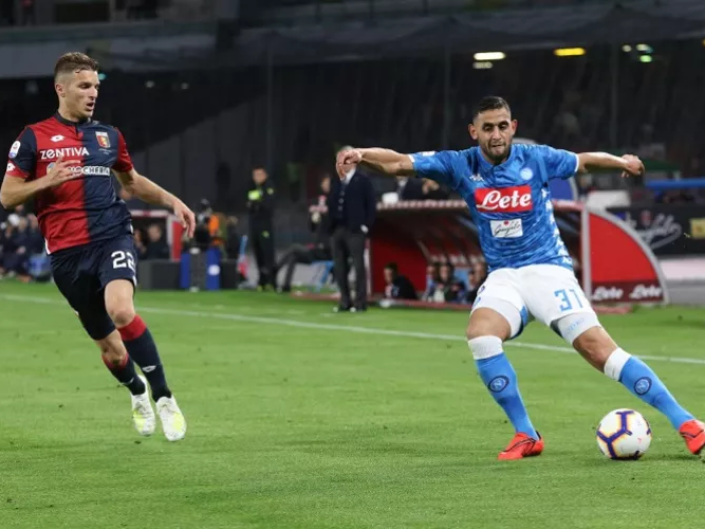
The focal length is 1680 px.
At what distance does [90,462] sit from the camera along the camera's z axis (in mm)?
9126

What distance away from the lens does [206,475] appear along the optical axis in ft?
28.0

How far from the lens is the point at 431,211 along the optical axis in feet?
80.3

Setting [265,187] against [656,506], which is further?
[265,187]

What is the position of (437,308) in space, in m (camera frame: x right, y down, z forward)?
(1.22, 0.63, 24.27)

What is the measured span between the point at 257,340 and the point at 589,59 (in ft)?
68.5

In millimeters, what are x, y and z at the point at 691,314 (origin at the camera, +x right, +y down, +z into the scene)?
(4430, 656, 21958)

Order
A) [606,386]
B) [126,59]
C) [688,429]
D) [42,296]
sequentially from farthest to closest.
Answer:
1. [126,59]
2. [42,296]
3. [606,386]
4. [688,429]

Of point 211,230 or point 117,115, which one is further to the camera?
point 117,115

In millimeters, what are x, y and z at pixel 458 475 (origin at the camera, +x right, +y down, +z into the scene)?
(524, 1045, 8341)

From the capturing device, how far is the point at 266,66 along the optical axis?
41.2 meters

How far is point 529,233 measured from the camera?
30.6 feet

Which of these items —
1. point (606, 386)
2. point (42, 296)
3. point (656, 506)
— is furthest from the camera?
point (42, 296)

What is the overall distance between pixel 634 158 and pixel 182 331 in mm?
11919

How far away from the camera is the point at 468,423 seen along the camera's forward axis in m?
10.9

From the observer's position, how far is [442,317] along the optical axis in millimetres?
22259

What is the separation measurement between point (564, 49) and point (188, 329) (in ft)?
63.7

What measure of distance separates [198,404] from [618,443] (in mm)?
4361

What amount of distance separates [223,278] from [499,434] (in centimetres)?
2104

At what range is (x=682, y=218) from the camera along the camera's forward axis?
2879 centimetres

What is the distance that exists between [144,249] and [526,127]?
41.8 feet

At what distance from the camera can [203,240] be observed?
30.5 m

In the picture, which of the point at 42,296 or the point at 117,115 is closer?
the point at 42,296
